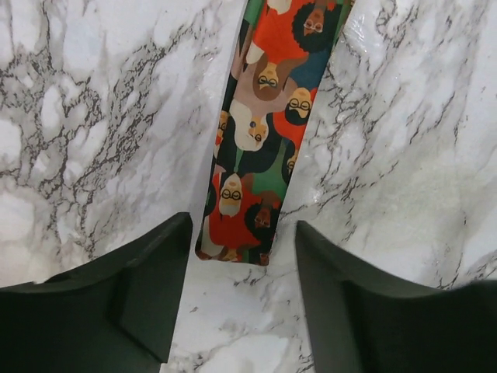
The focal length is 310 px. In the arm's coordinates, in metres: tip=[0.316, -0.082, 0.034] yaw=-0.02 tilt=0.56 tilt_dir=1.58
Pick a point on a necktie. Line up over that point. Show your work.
Necktie: at (287, 36)
Going straight down, the gripper lands at: (237, 228)
Gap right in the image ≈ 0.022 m
Gap up in the image ≈ 0.083 m
Image right, in the arm's axes = (cos(yaw), sin(yaw)) = (cos(-0.02), sin(-0.02)) = (1.000, -0.020)
Image up, in the arm's axes = (-sin(yaw), cos(yaw)) = (0.020, 1.000)
Move = gap right × image right + gap up × image up = 0.022 × (1.000, -0.020) + 0.083 × (0.020, 1.000) = (0.024, 0.083) m
New position = tip + move = (0.316, -0.082) + (0.024, 0.083) = (0.340, 0.001) m
Length of the move = √(0.024² + 0.083²) = 0.086 m
Lined up before the move (within 0.02 m)? 0.086 ≥ 0.02, so no
